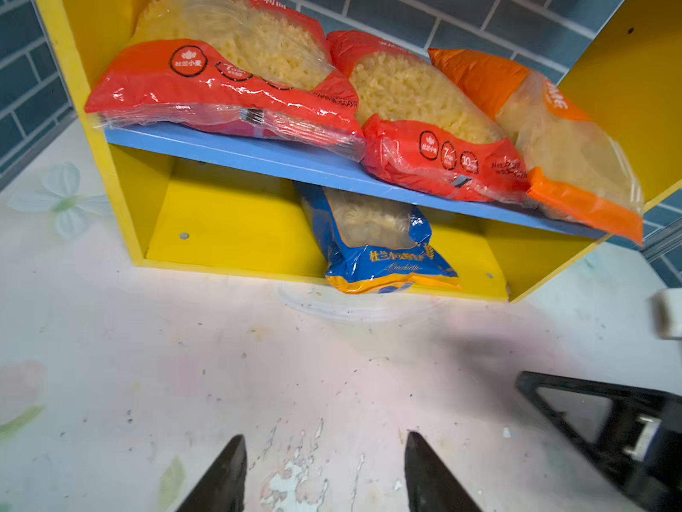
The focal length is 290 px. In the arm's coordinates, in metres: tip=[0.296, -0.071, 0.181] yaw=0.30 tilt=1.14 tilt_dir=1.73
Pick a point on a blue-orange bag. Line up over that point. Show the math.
Blue-orange bag: pixel (382, 248)
Going straight down, the gripper lands at: (254, 489)
Error right in the picture ≈ 0.099 m
Error up in the picture ≈ 0.194 m
Picture right, in the arm's axes = (cos(yaw), sin(yaw)) = (cos(0.30), sin(0.30)) = (0.955, 0.296)
Picture up, in the arm's axes = (-sin(yaw), cos(yaw)) = (-0.296, 0.955)
Move = error right · picture right + error up · picture up = 0.099 · (0.955, 0.296) + 0.194 · (-0.296, 0.955) = (0.037, 0.215) m
Goal = tip + move = (0.296, -0.071) + (0.037, 0.215) = (0.333, 0.144) m
Distance to move = √(0.037² + 0.215²) = 0.218 m
Already lined up (within 0.02 m)? 0.218 ≥ 0.02, so no
